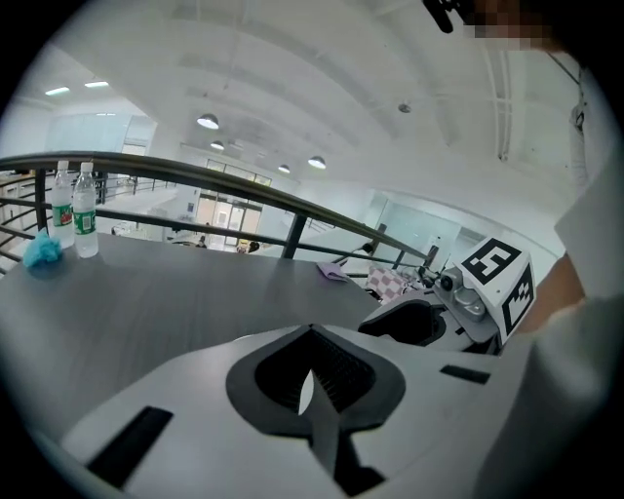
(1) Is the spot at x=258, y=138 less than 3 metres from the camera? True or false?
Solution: false
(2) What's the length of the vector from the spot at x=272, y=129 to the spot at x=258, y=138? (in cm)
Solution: About 83.3 centimetres, straight-line.
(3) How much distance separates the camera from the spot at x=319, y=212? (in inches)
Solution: Approximately 30.3 inches.
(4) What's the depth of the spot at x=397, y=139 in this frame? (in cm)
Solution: Roughly 315.7 centimetres from the viewpoint.
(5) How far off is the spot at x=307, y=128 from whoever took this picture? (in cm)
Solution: Roughly 376.8 centimetres.
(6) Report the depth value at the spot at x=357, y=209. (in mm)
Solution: It's roughly 4443 millimetres from the lens.
